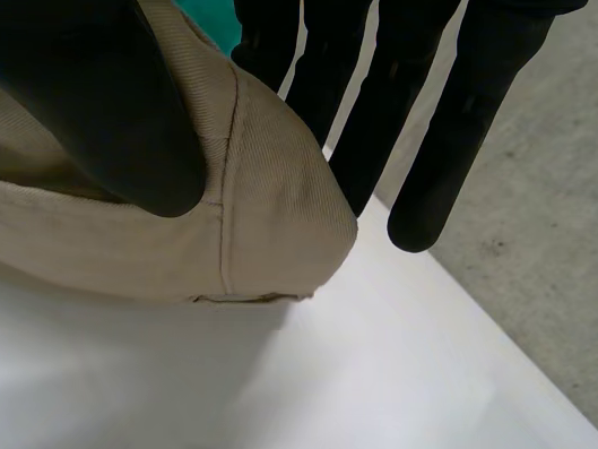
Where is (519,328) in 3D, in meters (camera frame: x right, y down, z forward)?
(0.291, 0.138, 0.598)

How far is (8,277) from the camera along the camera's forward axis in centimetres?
19.1

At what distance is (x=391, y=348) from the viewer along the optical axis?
0.368m

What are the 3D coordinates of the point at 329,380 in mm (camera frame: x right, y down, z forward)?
(19, 100, 285)

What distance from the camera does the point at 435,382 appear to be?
1.221ft

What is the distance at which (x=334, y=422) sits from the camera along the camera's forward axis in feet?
0.843

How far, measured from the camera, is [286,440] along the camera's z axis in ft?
0.738

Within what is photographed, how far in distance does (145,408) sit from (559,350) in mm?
559

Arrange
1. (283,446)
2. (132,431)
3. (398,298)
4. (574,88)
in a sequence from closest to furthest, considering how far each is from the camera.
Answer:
1. (132,431)
2. (283,446)
3. (398,298)
4. (574,88)

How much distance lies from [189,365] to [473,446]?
238mm

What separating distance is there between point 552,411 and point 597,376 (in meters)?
0.107

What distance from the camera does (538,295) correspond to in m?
0.585

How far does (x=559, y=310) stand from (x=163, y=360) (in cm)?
53.6

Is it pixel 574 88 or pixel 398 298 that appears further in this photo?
pixel 574 88

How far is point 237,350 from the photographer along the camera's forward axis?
252 millimetres

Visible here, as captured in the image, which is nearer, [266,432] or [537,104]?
[266,432]

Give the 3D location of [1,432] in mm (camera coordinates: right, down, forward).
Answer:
(-104, 73, 148)

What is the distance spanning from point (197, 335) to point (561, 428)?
434mm

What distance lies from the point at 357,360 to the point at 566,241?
386 mm

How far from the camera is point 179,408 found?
0.199 m

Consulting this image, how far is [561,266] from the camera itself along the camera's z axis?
571mm

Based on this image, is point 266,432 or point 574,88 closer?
point 266,432

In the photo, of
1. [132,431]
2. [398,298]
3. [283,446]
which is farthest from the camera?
[398,298]
